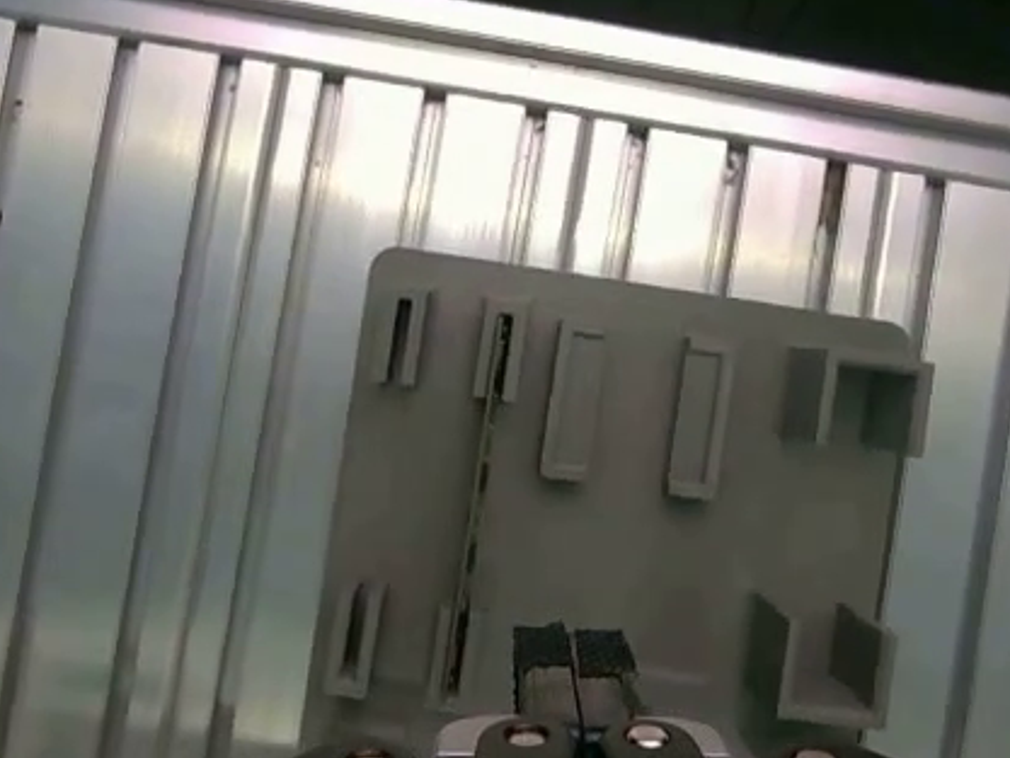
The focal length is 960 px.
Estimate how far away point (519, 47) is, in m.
0.37
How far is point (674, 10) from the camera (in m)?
1.19
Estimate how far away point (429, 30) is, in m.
0.37
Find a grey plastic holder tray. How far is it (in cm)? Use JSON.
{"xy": [696, 454], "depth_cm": 35.2}
